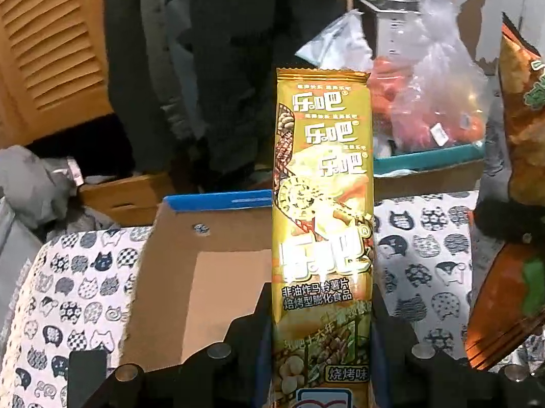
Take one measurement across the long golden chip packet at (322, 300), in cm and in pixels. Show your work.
True size: about 3.3 cm
Endpoints: (272, 299), (370, 301)
Size in pixels = sqrt((370 - 272)^2 + (301 - 299)^2) = 98 px
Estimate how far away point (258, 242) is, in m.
0.40
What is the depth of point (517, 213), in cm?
11.7
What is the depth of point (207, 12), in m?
0.41
